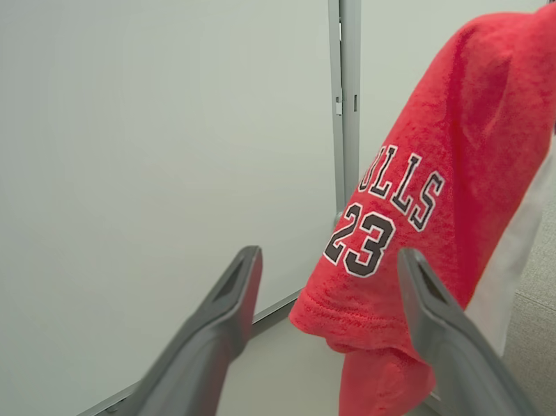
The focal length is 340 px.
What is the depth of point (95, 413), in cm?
58.8
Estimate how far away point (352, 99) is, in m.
0.738
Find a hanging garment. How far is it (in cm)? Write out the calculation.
Location: (451, 138)
Endpoints: (371, 165), (530, 247)
Span in the image = sqrt((530 - 371)**2 + (247 - 165)**2) = 179 px
True span ~ 7.7 cm
Depth = focal length * true span / span in the image = 340 * 7.7 / 179 = 14.6 cm
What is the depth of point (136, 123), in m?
0.475
